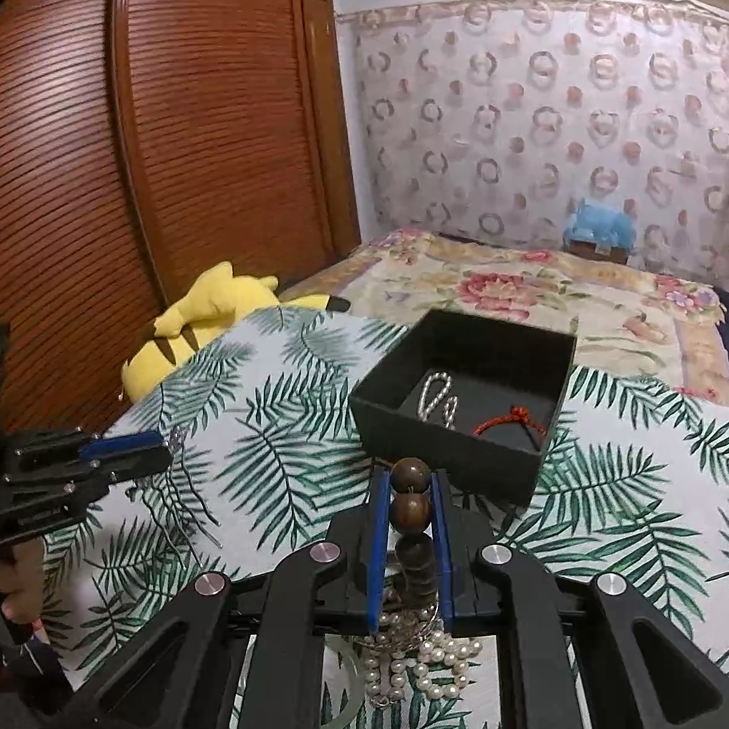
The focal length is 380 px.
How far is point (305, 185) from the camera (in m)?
1.165
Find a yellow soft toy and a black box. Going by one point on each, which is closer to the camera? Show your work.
Yellow soft toy: pixel (221, 298), depth ≈ 67.0 cm
Black box: pixel (501, 364), depth ≈ 30.9 cm
Depths: 30.9 < 67.0
Closer: black box
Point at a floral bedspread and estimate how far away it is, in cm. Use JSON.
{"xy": [632, 320], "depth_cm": 91.7}
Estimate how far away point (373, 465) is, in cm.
26.8
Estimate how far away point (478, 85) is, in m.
1.466
